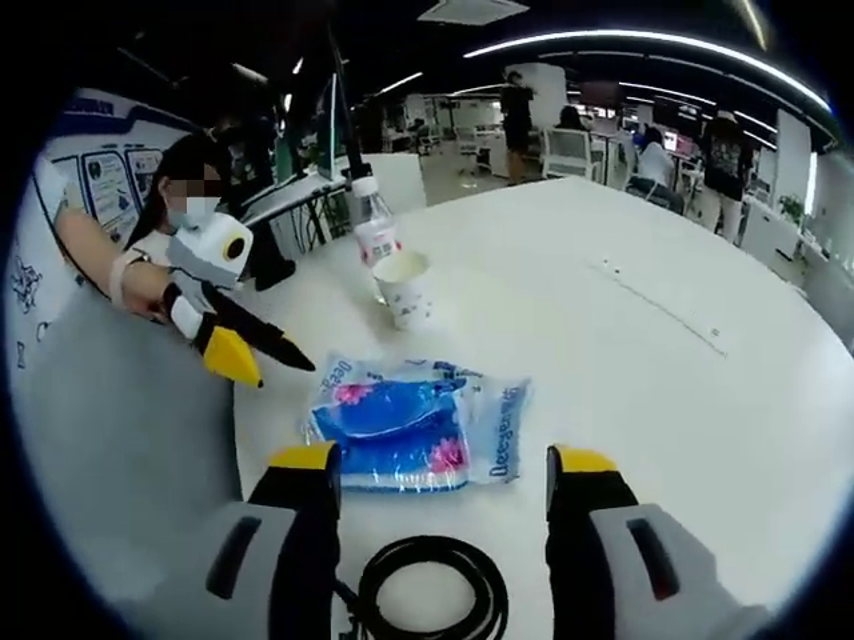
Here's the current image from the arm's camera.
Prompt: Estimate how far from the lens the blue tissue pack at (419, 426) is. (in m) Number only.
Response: 0.211

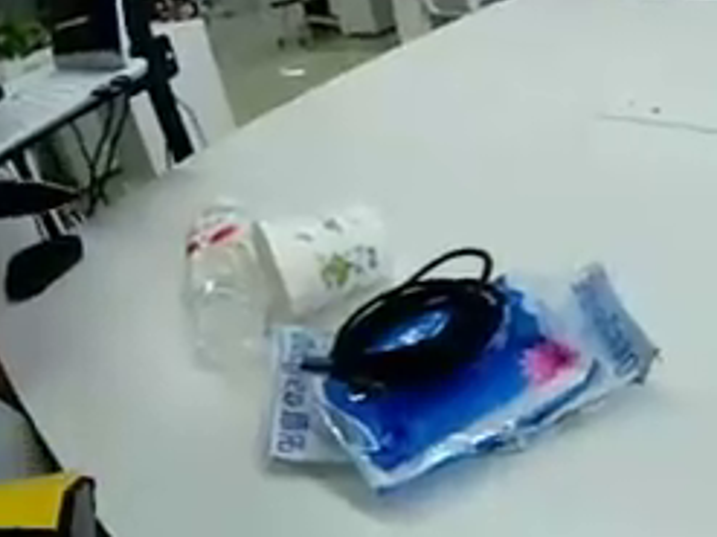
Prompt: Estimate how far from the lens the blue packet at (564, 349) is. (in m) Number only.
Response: 0.322

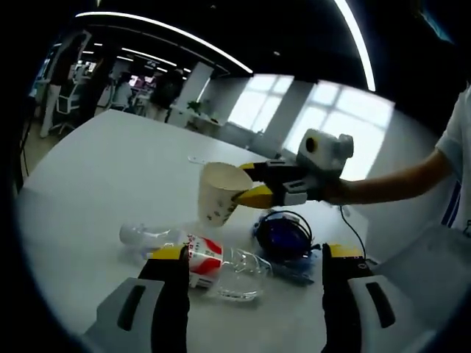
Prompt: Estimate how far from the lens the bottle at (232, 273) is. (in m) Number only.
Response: 0.135

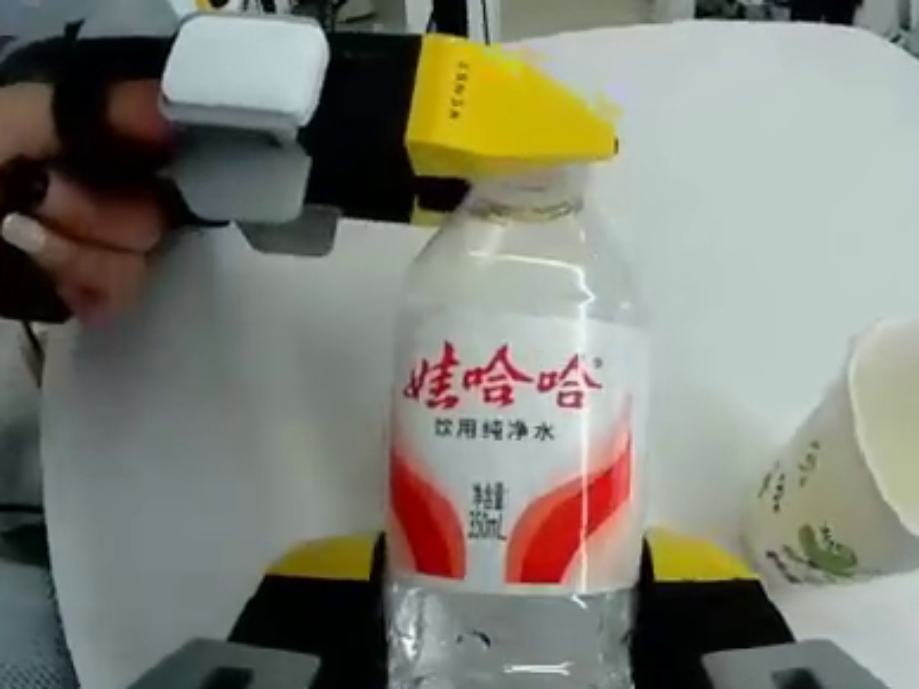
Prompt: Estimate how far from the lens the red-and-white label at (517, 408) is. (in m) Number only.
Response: 0.079

